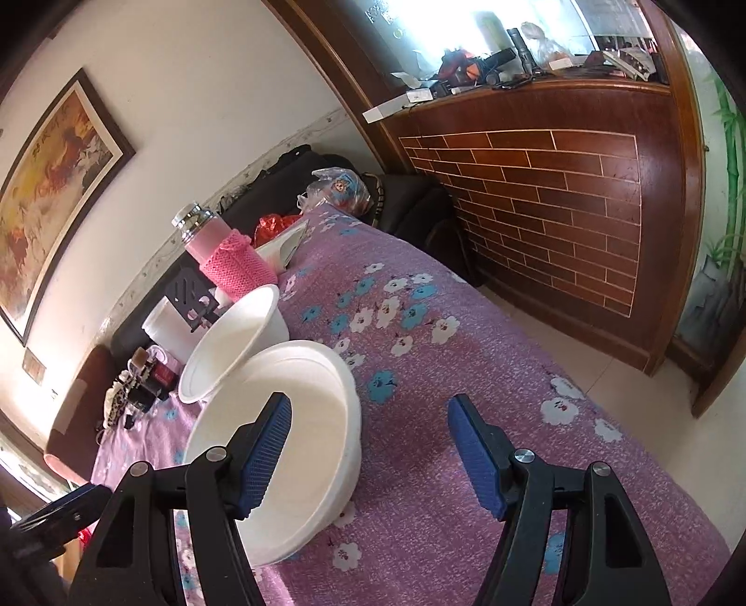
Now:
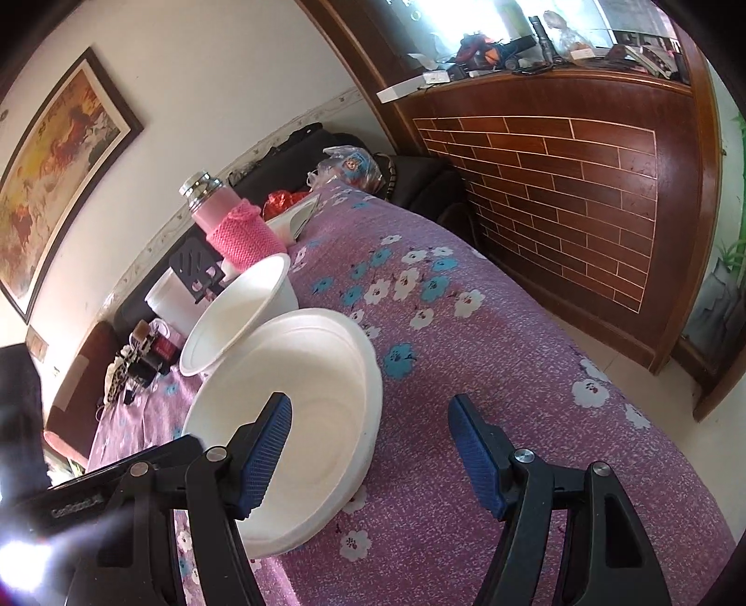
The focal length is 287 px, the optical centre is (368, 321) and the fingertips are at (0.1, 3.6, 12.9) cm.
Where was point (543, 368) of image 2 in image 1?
[513, 389]
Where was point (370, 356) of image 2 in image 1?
[350, 385]
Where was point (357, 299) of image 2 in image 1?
[343, 327]
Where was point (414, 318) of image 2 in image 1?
[395, 345]
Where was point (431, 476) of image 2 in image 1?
[413, 491]
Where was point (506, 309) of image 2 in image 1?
[480, 334]
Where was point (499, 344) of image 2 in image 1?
[472, 368]
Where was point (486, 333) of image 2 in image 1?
[460, 359]
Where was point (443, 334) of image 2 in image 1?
[421, 361]
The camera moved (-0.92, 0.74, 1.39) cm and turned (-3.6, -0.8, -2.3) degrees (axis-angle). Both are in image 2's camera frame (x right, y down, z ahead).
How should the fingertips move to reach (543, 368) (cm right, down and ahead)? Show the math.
Match in image 1: (513, 389)
Lens distortion: too large to triangulate
Estimated depth ≈ 12.0 cm
Right of the camera ≈ 8.5 cm
Down from the camera ≈ 2.3 cm
Offset = (right, down, depth) - fingertips = (8.5, 2.3, 12.0) - (0.1, 3.6, 12.9) = (8.4, -1.3, -0.9) cm
If I closed now, would that point be between the fingertips? no
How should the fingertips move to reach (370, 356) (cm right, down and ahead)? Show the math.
Match in image 1: (350, 385)
Lens distortion: small
Without the rotation = (350, 385) rotated by (3.6, 0.8, 2.3) degrees = (352, 366)
Disparity in x = 352 - 370 = -18 px
Pixels from centre = 352 - 368 = -16 px
Depth = (focal length × move right - pixels from centre × move ahead) / disparity = (287 × (-0.92) - (-16) × 1.39) / (-18) = (-264.04 - (-22.24)) / (-18) = -241.8 / (-18) = 13.4 cm
Right of the camera = (x - centre x) × depth / focal length = (370 - 368) × 13.4 / 287 = 0.1 cm
Down from the camera = (y - centre y) × depth / focal length = (356 - 321) × 13.4 / 287 = 1.6 cm
Offset = (right, down, depth) - fingertips = (0.1, 1.6, 13.4) - (0.1, 3.6, 12.9) = (0.0, -2.0, 0.5) cm
If I closed now, would that point be between the fingertips? no
